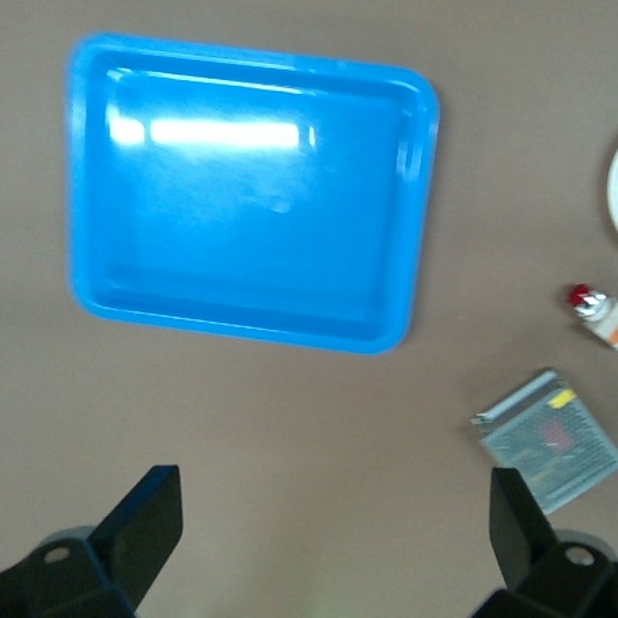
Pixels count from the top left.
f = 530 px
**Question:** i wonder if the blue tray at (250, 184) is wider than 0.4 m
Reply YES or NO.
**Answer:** NO

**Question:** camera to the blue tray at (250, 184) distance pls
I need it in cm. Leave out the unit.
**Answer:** 51.0

